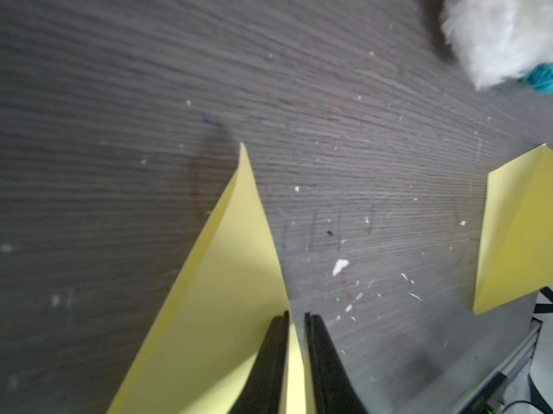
> How far would my fingertips travel in a straight line to get to the yellow paper at (550, 220)?
0.278 metres.
